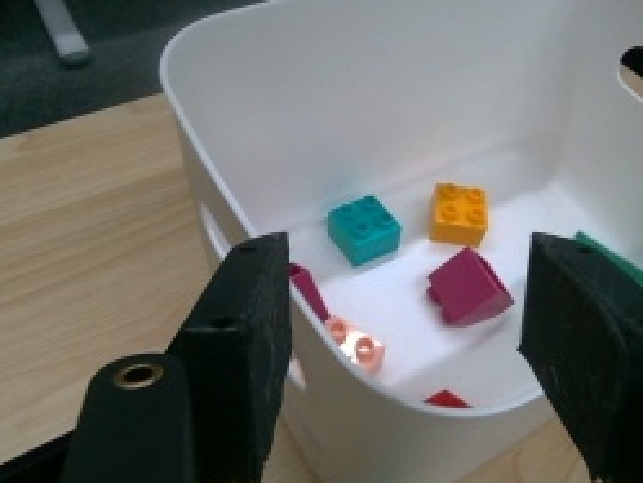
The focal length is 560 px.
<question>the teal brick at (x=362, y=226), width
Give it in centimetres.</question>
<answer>3.7 centimetres.</answer>
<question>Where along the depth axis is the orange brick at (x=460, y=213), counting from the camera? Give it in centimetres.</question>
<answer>33.5 centimetres.</answer>
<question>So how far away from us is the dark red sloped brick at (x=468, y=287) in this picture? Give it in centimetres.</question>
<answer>29.8 centimetres.</answer>
